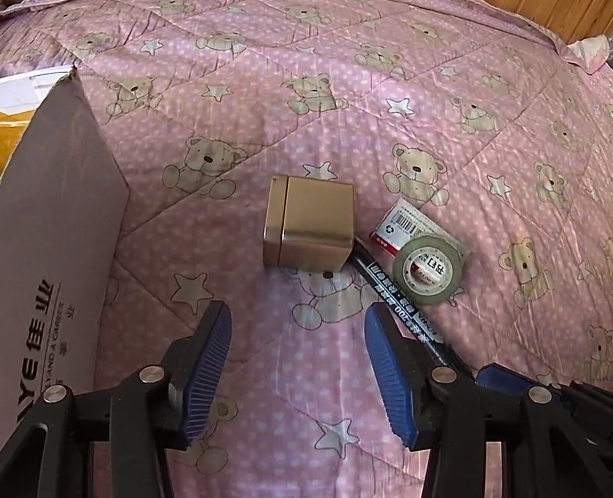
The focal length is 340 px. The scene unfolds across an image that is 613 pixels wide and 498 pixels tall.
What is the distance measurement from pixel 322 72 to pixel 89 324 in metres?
0.306

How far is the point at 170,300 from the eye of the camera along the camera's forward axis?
0.208 metres

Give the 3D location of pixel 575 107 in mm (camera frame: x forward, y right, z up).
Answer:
(392, 448, 220)

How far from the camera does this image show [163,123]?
266 mm

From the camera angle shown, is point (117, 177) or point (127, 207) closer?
point (117, 177)

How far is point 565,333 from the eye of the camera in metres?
0.231

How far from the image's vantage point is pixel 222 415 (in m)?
0.183

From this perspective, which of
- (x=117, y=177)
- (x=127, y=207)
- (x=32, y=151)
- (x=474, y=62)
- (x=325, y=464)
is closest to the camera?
(x=32, y=151)

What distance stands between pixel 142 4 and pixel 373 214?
1.383ft

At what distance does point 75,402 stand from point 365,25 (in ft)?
1.577

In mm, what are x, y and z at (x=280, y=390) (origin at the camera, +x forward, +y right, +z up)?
(195, -15, -87)

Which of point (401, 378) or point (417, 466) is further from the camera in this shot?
point (417, 466)

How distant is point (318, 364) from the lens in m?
0.205

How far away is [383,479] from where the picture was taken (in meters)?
0.176

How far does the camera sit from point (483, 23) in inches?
17.72

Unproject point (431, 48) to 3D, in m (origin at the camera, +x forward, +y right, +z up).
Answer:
(0.373, 0.170, 0.264)

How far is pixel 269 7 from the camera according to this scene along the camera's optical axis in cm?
36.8

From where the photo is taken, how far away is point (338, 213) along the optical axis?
19.8cm

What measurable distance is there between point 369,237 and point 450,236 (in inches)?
2.73

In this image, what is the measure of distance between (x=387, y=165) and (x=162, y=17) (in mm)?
344

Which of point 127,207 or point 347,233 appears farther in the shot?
point 127,207

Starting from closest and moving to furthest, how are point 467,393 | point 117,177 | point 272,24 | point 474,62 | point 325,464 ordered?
1. point 467,393
2. point 325,464
3. point 117,177
4. point 272,24
5. point 474,62

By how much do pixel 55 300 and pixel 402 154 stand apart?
0.931 ft
